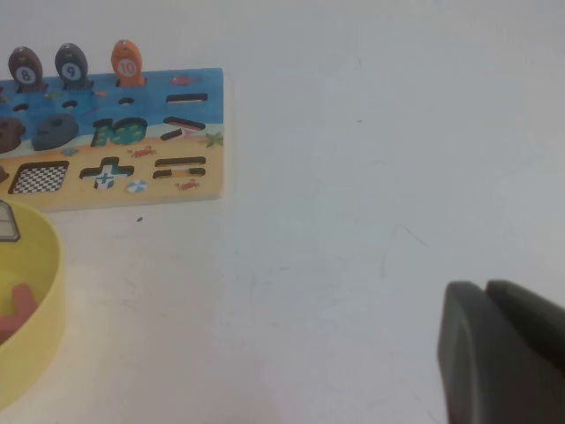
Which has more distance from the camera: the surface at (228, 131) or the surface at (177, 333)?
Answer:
It would be the surface at (228, 131).
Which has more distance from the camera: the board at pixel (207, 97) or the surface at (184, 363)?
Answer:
It would be the board at pixel (207, 97).
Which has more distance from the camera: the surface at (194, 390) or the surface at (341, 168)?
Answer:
It would be the surface at (341, 168).
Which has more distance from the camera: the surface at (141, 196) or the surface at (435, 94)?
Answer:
It would be the surface at (435, 94).
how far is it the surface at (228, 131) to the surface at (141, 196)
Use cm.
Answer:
Best guess: 9.7 cm.
